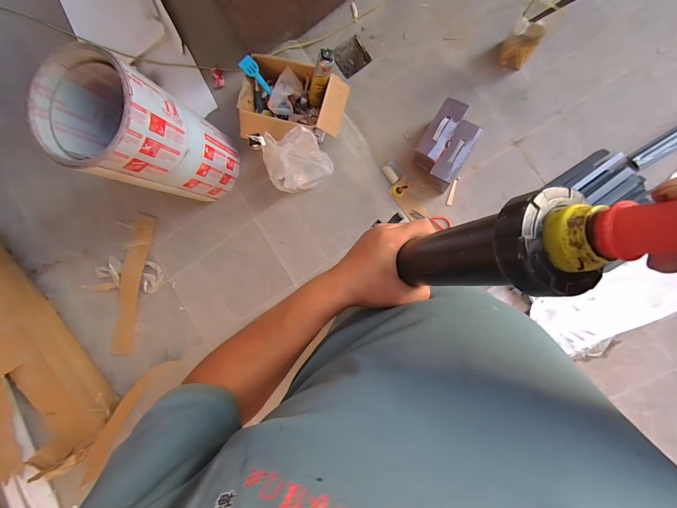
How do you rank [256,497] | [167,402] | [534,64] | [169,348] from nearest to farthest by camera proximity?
[256,497]
[167,402]
[534,64]
[169,348]

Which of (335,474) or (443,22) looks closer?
(335,474)

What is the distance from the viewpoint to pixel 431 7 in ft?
4.476

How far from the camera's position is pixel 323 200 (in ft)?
4.605

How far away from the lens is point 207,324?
1.643m

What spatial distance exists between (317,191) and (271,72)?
0.579 m

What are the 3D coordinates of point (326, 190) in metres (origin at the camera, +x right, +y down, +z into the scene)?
(-0.059, -0.305, 1.391)

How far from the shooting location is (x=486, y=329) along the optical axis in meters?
0.253

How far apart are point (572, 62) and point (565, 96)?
138 mm

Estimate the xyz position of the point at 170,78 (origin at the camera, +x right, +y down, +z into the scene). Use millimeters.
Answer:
(-877, -914, 1500)

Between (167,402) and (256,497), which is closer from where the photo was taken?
(256,497)

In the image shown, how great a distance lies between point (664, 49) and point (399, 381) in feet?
6.188

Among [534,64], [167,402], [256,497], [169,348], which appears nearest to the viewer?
[256,497]

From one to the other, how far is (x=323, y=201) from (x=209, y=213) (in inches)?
24.39

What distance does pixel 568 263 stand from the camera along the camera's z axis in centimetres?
15.3

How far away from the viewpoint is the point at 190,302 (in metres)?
1.604

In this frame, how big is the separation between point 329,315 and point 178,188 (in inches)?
48.58

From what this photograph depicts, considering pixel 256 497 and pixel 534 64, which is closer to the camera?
pixel 256 497

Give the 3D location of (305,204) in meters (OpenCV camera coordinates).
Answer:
(-0.163, -0.246, 1.435)

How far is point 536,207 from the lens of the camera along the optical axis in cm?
15.9

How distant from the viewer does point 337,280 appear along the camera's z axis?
324mm

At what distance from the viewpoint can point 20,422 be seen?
67.85 inches

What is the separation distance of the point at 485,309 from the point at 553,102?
148.3 cm
